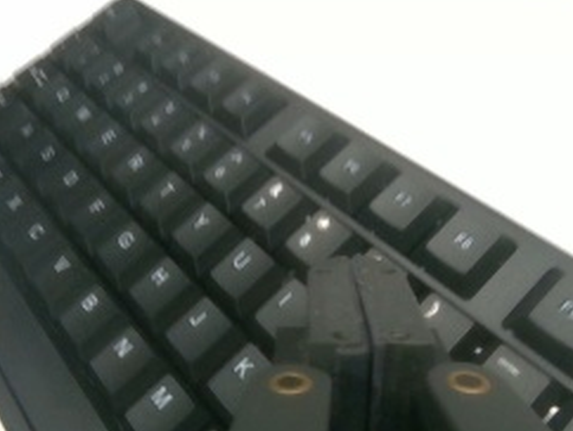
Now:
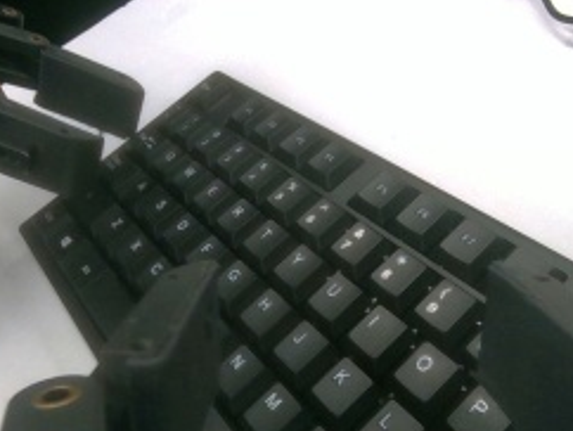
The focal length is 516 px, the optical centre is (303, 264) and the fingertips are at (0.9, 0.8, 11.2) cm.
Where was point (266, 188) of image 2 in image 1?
[171, 134]
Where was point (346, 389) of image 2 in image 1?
[248, 384]
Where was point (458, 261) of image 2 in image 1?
[389, 226]
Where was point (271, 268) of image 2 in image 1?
[169, 233]
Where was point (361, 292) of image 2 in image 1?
[273, 263]
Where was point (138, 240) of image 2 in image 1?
[17, 196]
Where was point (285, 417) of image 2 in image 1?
[174, 419]
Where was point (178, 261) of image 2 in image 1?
[64, 223]
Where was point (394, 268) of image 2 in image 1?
[314, 233]
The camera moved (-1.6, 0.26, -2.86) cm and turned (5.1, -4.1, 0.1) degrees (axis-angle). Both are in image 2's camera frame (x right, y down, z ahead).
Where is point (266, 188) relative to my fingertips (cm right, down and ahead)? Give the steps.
Match in image 1: (171, 134)
Lens distortion: small
With the camera's turn undone = (171, 134) rotated by (-5.1, 4.1, -0.1) degrees = (212, 184)
Parallax in x = 212 - 266 = -54 px
Pixels from centre = 212 - 303 = -91 px
Depth = (focal length * move right - pixels from centre * move ahead) / parallax = (516 * (-1.6) - (-91) * (-2.86)) / (-54) = (-825.6 - 260.26) / (-54) = -1085.86 / (-54) = 20.1 cm
Right of the camera = (x - centre x) * depth / focal length = (266 - 303) * 20.1 / 516 = -1.4 cm
Down from the camera = (y - centre y) * depth / focal length = (188 - 264) * 20.1 / 516 = -3.0 cm
Offset = (right, down, depth) - fingertips = (-1.4, -3.0, 20.1) - (0.9, 0.8, 11.2) = (-2.3, -3.8, 8.9) cm
If I closed now, would that point be between the fingertips? no
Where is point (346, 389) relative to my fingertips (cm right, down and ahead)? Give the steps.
Match in image 1: (248, 384)
Lens distortion: small
With the camera's turn undone = (248, 384) rotated by (-5.1, 4.1, -0.1) degrees = (284, 433)
Parallax in x = 284 - 346 = -62 px
Pixels from centre = 284 - 303 = -19 px
Depth = (focal length * move right - pixels from centre * move ahead) / parallax = (516 * (-1.6) - (-19) * (-2.86)) / (-62) = (-825.6 - 54.34) / (-62) = -879.94 / (-62) = 14.2 cm
Right of the camera = (x - centre x) * depth / focal length = (346 - 303) * 14.2 / 516 = 1.2 cm
Down from the camera = (y - centre y) * depth / focal length = (389 - 264) * 14.2 / 516 = 3.4 cm
Offset = (right, down, depth) - fingertips = (1.2, 3.4, 14.2) - (0.9, 0.8, 11.2) = (0.3, 2.6, 3.0) cm
If I closed now, would that point be between the fingertips? no
